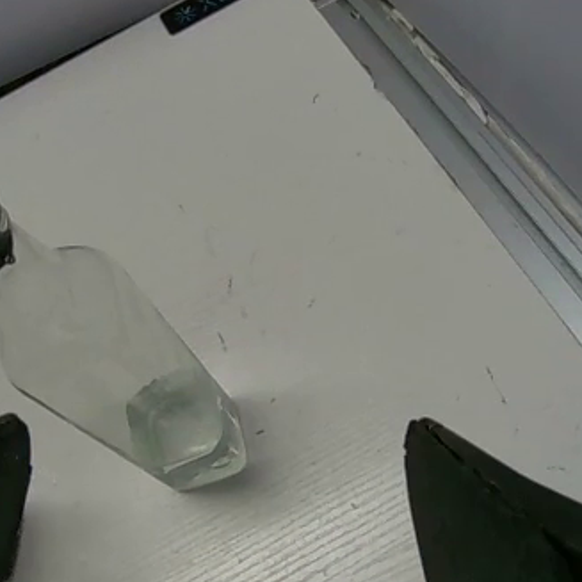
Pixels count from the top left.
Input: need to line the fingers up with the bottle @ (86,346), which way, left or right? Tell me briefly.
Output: Left for the bottle @ (86,346).
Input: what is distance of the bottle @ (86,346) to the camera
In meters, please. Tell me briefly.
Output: 0.27m.
